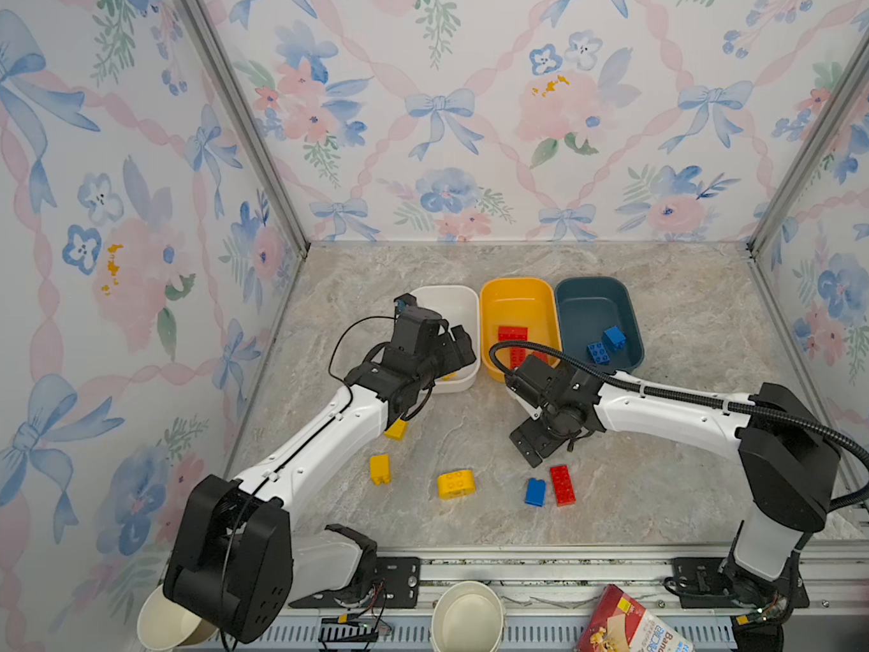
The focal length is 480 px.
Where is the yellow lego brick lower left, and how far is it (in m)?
(379, 466), 0.856 m
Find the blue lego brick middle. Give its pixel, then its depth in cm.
(615, 339), 101.9 cm
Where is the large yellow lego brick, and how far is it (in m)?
(456, 484), 0.821 m
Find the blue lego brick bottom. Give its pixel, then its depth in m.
(535, 496), 0.836 m
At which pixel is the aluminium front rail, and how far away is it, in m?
(540, 590), 0.757 m
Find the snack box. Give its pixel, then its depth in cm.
(615, 621), 69.2 cm
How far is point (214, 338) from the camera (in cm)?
91.4
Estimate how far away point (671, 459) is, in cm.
88.8
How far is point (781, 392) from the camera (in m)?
0.493
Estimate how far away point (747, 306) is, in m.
1.110
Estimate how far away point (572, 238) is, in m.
1.262
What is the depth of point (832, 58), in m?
0.897
